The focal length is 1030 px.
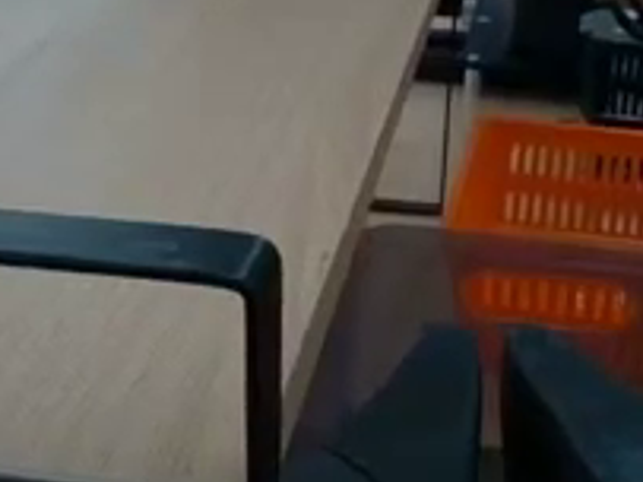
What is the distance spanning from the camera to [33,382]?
0.162 meters

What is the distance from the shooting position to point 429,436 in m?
0.077

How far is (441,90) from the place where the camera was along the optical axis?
2.450ft

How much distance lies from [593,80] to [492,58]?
8.3 cm

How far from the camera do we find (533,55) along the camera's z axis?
28.65 inches

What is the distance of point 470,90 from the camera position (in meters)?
0.745

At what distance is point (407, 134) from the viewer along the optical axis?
0.667 metres

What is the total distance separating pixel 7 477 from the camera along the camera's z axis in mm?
147

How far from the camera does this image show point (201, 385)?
0.531 ft

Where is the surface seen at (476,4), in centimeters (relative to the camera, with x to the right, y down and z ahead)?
(12.0, -18.2, 77.5)

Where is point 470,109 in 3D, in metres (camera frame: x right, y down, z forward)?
(0.105, -0.092, 0.712)

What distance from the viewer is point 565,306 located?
358 mm

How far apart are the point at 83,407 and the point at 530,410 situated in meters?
0.087

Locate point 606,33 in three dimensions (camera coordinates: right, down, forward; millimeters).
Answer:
(204, -148, 714)
